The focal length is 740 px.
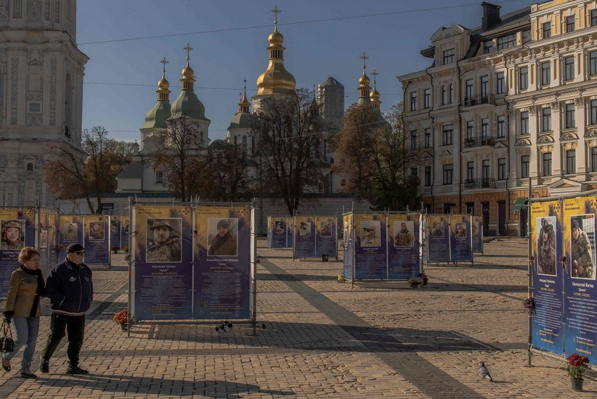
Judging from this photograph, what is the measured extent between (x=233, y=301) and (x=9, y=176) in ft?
193

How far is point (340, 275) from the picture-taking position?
928 inches

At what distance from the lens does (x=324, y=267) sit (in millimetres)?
30628

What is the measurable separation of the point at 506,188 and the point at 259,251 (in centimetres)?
2113

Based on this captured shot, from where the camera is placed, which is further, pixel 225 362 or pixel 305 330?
pixel 305 330

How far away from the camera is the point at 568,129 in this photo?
51.0 m

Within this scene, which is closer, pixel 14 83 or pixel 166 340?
pixel 166 340

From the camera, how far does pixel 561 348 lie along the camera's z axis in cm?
931

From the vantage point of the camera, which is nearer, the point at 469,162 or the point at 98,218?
the point at 98,218

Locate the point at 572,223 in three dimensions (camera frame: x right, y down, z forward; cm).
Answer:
(335, 29, 905)

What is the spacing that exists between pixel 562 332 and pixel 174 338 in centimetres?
621

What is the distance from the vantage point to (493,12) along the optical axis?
60.3 metres

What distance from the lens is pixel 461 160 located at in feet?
194

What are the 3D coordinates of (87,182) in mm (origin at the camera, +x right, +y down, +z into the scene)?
(-19354, -1524, 68069)

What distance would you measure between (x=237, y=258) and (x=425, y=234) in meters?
19.4

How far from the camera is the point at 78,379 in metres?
9.02

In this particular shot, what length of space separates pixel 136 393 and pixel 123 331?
4751 millimetres

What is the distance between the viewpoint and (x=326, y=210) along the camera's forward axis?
7381 centimetres

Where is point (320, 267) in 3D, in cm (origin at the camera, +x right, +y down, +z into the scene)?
(92, 283, 3066)

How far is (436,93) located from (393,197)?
31.8 feet

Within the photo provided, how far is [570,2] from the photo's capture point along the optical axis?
49.9 meters

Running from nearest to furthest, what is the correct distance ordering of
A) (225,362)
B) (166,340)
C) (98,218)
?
(225,362) → (166,340) → (98,218)

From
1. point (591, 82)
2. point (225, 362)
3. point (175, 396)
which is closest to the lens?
point (175, 396)
